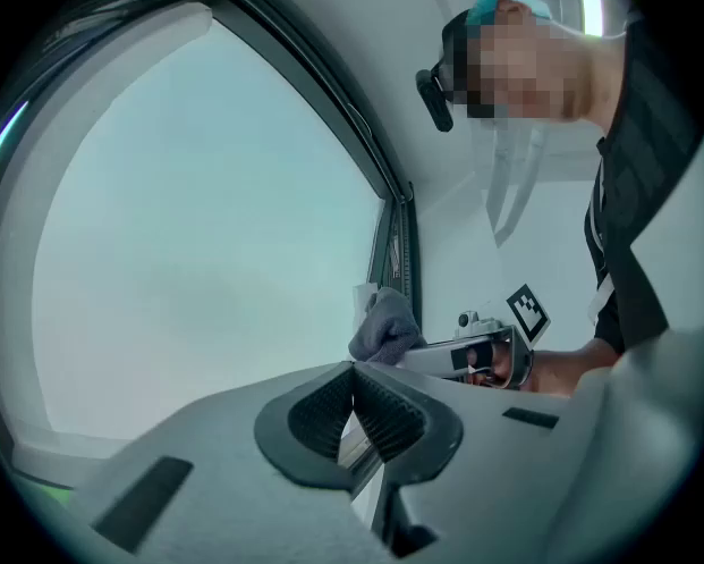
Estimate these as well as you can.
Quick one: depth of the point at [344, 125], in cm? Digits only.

33.8

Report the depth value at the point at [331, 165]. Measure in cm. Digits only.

40.9

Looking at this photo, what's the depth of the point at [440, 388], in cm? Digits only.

7.0

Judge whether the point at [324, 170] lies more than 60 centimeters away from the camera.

No

